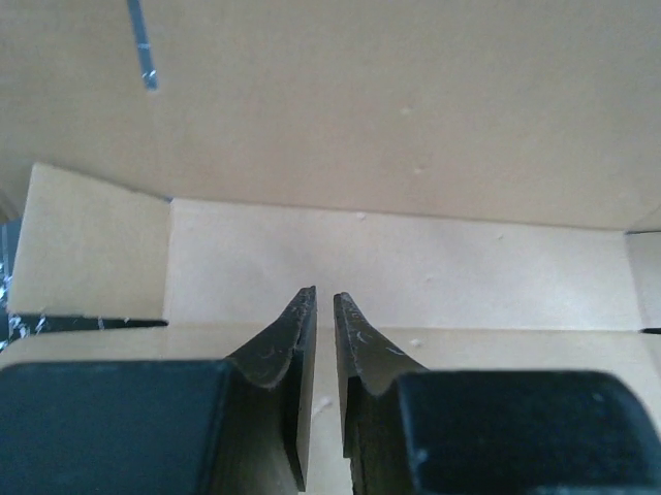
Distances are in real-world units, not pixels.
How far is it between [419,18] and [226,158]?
95 mm

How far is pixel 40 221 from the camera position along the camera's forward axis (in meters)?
0.153

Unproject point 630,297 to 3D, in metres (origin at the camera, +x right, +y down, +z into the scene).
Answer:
(0.171, 0.027, 0.228)

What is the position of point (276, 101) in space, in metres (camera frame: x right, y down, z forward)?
(-0.021, -0.056, 0.149)

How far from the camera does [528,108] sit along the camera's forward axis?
15.7 cm

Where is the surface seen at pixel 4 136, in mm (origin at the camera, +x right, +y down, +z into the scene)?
(-122, -43, 149)

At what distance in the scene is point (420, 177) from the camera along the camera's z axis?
19.4 cm

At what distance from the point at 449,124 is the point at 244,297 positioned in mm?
120

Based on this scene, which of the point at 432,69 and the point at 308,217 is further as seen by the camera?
the point at 308,217

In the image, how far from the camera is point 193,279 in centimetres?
19.1

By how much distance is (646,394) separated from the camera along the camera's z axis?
0.207m

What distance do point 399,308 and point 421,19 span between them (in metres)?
0.130

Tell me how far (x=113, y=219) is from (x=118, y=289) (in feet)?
0.100

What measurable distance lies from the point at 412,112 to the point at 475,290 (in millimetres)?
104

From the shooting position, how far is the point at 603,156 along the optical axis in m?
0.182

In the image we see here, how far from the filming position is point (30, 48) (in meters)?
0.123

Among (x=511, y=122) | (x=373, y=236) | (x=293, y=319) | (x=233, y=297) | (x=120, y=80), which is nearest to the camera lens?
(x=293, y=319)

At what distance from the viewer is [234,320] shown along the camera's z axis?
0.189 m

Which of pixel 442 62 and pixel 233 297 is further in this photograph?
pixel 233 297

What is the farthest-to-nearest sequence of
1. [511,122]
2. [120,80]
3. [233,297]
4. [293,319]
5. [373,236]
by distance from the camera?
[373,236], [233,297], [511,122], [120,80], [293,319]

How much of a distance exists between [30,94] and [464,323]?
206 millimetres

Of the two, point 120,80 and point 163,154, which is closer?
point 120,80

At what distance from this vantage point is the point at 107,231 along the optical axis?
6.74 inches
